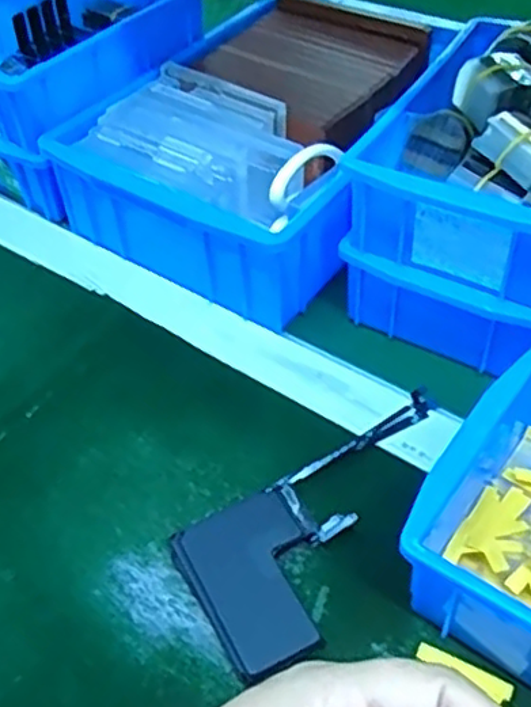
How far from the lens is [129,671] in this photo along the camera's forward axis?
347 mm

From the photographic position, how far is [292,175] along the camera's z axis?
1.590ft

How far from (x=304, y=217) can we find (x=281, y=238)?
0.058 feet

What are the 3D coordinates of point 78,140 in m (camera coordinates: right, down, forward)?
(-0.130, -0.148, 0.518)

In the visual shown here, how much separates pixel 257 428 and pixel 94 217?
0.682 feet

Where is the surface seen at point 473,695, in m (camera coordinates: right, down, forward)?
(0.057, 0.094, 0.220)

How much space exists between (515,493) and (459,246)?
127mm

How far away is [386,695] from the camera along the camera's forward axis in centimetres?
22.2

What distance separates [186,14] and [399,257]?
0.937 feet

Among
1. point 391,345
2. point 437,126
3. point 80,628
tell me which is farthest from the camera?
point 391,345

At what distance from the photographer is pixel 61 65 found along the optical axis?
510 mm

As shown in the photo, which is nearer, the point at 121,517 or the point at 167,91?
the point at 121,517

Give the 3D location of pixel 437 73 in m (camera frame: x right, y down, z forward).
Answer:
(0.104, -0.170, 0.466)

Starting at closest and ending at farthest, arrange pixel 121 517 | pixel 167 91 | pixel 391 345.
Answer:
pixel 121 517, pixel 391 345, pixel 167 91

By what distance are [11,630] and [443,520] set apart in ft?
0.690

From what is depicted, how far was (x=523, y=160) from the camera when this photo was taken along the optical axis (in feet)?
1.299

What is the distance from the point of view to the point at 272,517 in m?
0.384

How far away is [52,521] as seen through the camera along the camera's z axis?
1.303 ft

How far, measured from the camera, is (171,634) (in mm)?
358

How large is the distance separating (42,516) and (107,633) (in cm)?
7.4

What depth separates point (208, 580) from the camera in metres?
0.369

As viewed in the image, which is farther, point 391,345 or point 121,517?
point 391,345

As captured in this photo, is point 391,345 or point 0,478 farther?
point 391,345
